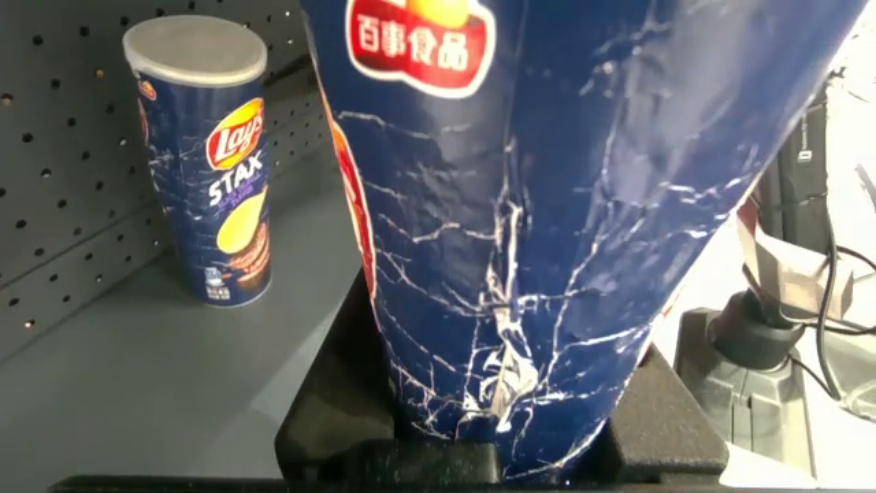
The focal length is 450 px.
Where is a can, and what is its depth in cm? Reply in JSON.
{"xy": [196, 55], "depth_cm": 23.6}
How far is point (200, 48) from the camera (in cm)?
24.0
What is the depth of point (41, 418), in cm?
27.2
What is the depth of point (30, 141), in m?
0.250
